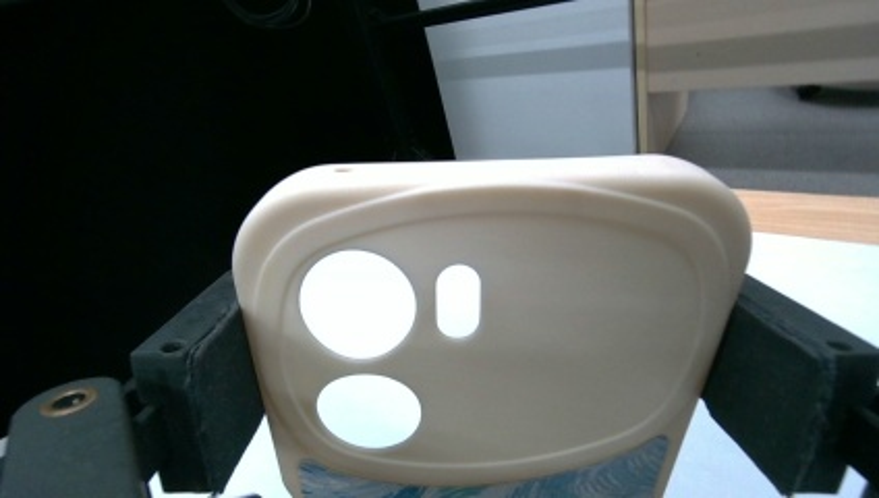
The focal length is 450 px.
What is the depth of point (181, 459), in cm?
6.8
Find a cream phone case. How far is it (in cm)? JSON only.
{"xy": [486, 301], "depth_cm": 7.3}
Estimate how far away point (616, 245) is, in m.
0.069
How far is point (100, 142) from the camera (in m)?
1.006
